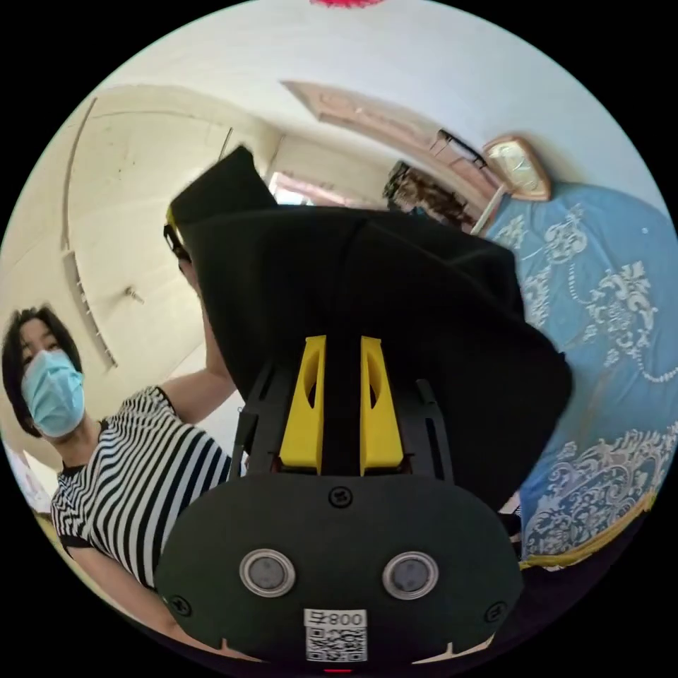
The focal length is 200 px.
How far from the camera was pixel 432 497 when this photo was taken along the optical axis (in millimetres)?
42

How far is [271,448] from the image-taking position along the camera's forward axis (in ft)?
0.199

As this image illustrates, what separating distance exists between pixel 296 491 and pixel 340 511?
0.013 metres

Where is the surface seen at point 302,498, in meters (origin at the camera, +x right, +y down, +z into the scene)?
(-0.011, 0.041, 0.043)

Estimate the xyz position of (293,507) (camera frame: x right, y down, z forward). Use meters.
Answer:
(-0.013, 0.043, 0.041)

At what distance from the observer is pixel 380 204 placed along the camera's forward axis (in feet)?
6.467

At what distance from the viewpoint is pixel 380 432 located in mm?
68

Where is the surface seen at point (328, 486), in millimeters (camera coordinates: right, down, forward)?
(-4, 39, 46)

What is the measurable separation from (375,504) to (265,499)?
3.0cm

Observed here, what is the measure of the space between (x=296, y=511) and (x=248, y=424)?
40 mm

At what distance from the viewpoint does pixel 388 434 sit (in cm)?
6.7

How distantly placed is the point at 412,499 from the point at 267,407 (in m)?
0.062

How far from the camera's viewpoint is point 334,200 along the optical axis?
79.62 inches

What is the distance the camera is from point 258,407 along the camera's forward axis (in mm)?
75

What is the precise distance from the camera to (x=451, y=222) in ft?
4.577

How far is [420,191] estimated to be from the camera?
1.345m
